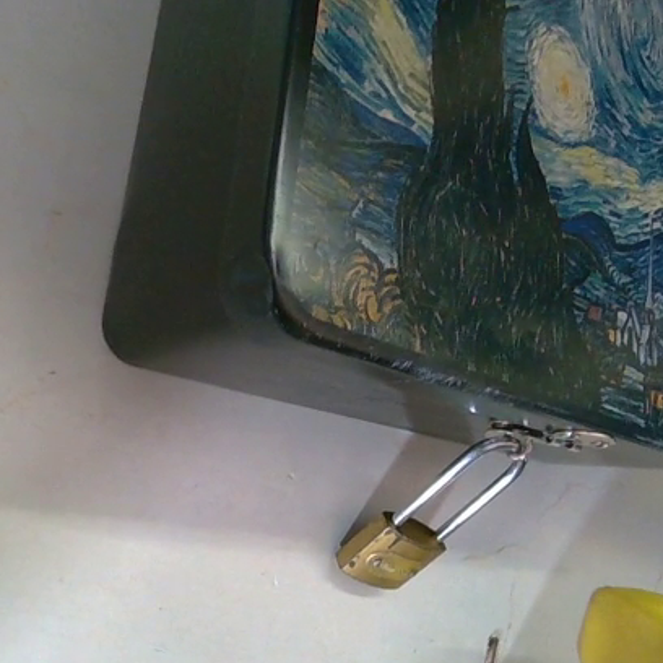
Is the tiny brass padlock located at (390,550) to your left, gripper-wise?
no
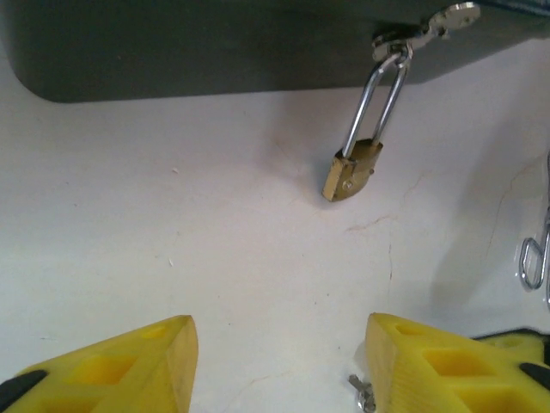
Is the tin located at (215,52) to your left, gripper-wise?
yes
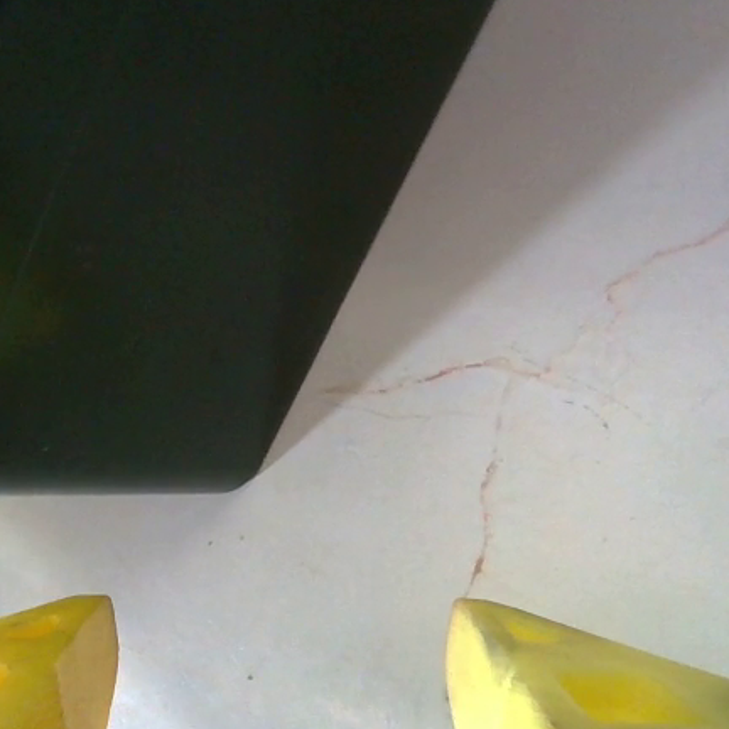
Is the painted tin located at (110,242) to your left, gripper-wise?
yes
